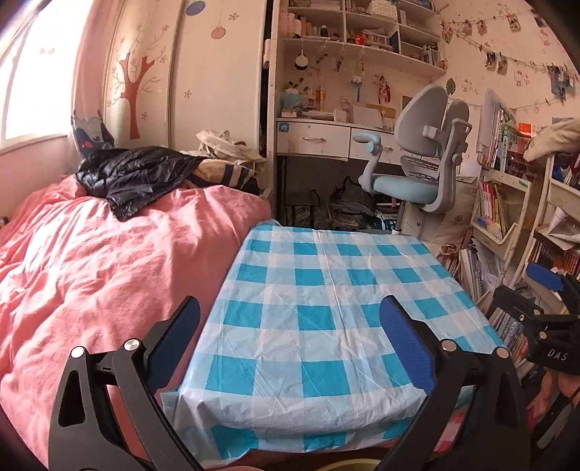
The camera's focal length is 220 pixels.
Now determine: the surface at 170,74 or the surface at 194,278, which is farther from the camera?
surface at 170,74
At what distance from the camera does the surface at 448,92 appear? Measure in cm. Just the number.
110.4
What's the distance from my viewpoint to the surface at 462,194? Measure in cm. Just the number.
81.6
